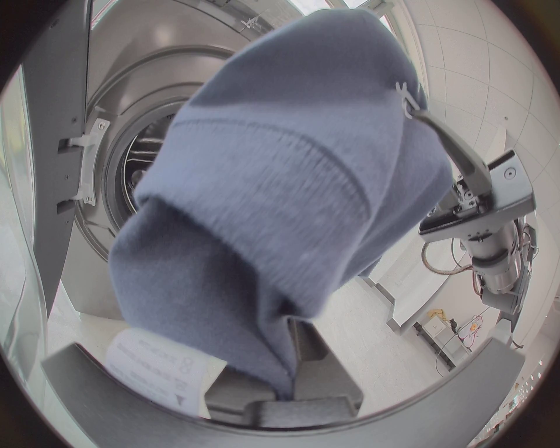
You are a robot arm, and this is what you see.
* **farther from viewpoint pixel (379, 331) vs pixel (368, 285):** pixel (368, 285)
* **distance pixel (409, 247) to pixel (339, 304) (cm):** 162
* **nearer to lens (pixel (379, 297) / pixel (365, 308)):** pixel (365, 308)
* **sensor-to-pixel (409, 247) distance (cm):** 181
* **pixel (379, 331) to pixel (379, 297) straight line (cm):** 92
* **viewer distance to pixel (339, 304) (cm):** 113
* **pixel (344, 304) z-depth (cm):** 118
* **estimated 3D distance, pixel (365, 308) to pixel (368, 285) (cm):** 90
